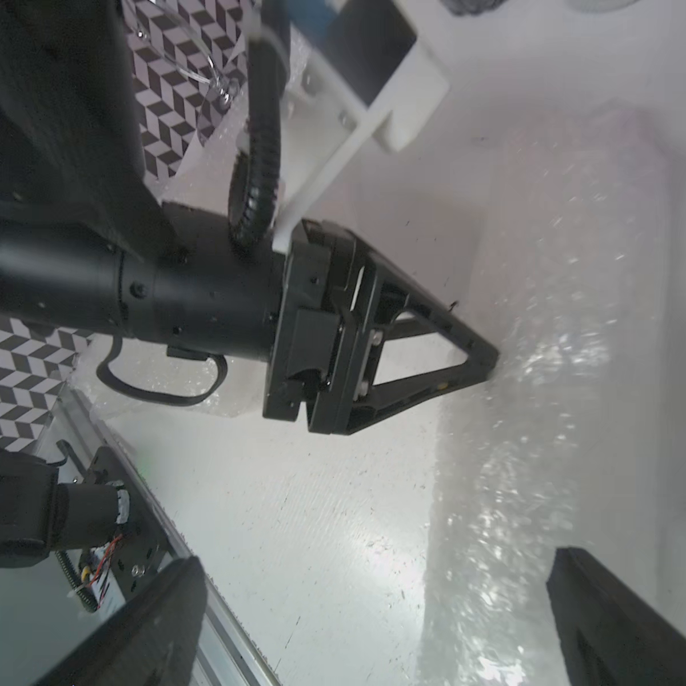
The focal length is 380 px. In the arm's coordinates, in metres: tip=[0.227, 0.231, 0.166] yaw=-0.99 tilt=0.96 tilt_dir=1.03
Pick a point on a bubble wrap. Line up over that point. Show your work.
Bubble wrap: at (601, 189)
Where the gripper would land: (486, 541)
Offset right in the picture ≈ 0.086 m
Offset up in the picture ≈ 0.162 m
Picture right, in the arm's axes = (cos(yaw), sin(yaw)) = (cos(-0.99), sin(-0.99)) = (0.549, -0.836)
Picture up, in the arm's axes = (-sin(yaw), cos(yaw)) = (0.836, 0.549)
Move = offset right × picture right + offset up × picture up = 0.086 × (0.549, -0.836) + 0.162 × (0.836, 0.549) = (0.183, 0.017) m
New position = tip + move = (0.227, 0.231) + (0.183, 0.017) = (0.410, 0.248) m
Length of the move = √(0.183² + 0.017²) = 0.184 m
Lined up to begin with (within 0.02 m)? 0.184 ≥ 0.02, so no
